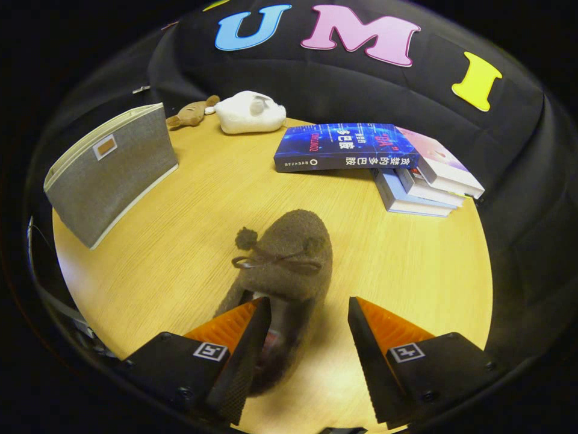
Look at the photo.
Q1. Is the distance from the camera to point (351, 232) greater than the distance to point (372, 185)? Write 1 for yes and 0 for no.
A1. 0

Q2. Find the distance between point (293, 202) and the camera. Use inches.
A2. approximately 12.4 inches

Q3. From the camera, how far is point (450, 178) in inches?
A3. approximately 9.6 inches

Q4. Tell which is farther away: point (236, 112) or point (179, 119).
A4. point (179, 119)

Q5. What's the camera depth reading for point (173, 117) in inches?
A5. approximately 19.4 inches

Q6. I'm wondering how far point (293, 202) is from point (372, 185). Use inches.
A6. approximately 6.5 inches

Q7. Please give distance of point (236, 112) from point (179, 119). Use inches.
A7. approximately 10.5 inches

